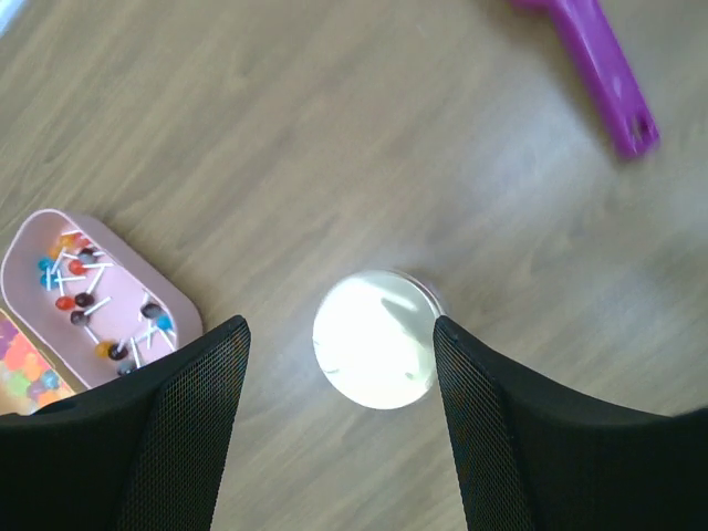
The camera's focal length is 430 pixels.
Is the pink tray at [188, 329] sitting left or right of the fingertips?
left
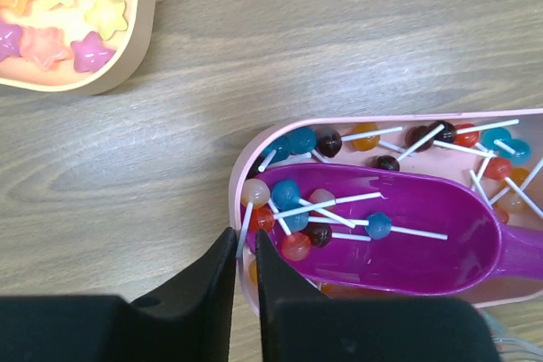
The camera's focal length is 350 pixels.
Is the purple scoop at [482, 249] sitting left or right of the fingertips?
right
